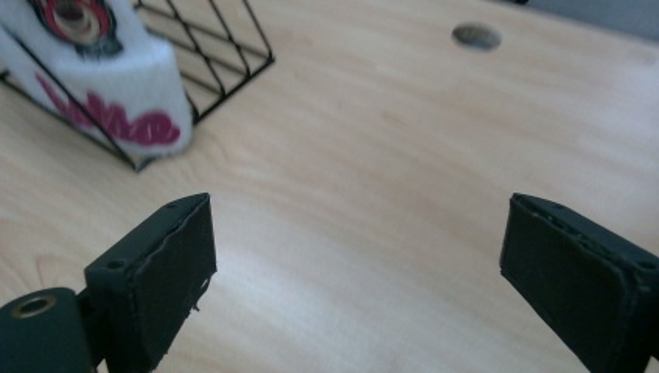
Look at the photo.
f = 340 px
Question: Find the depth of the spot at column 17, row 260. No need to be exact.
Answer: 201 mm

Question: What distance is the spot at column 501, row 182 from the camera at? No need to be exact.
Answer: 236 mm

Question: What's the distance from my viewpoint to the spot at column 348, row 64? No need to be exact.
Answer: 314 mm

Question: Pick the farther one: the spot at column 151, row 305 or the spot at column 297, row 131.
Answer: the spot at column 297, row 131

Question: Can you tell how far the spot at column 64, row 36 is from the camera? No need to be exact.
Answer: 186 mm

Question: How far apart, point to point, are the spot at column 64, row 36 and the spot at column 131, row 80? No need to be exact.
Answer: 37 mm

